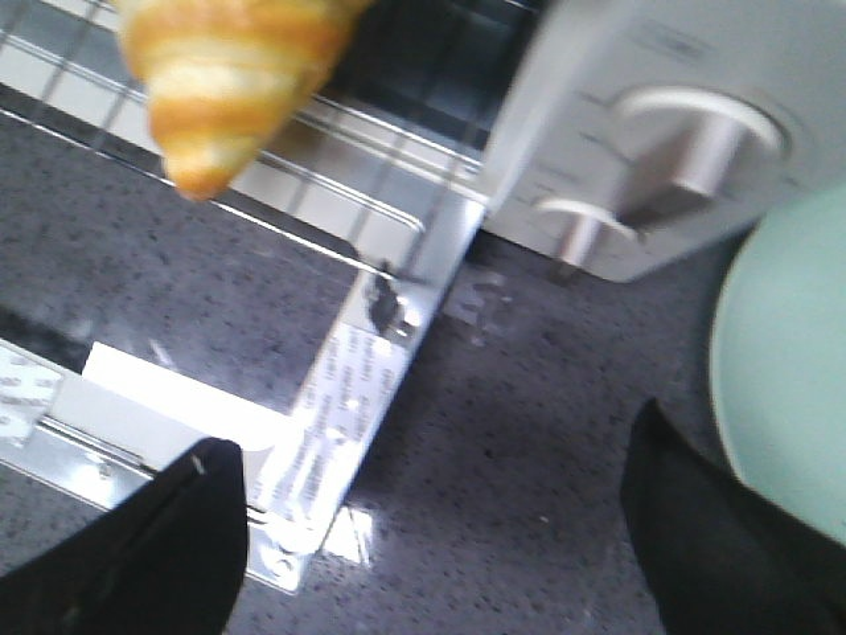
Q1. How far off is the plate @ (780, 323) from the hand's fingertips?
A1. ~239 millimetres

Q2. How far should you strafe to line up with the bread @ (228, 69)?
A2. left 59 millimetres

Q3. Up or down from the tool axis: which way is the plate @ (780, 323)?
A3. down

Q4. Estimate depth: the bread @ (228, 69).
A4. ~190 millimetres

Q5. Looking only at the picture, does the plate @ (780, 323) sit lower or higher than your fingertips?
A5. higher

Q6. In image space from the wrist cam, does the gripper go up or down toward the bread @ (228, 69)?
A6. up

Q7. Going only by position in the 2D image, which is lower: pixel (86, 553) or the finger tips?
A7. pixel (86, 553)

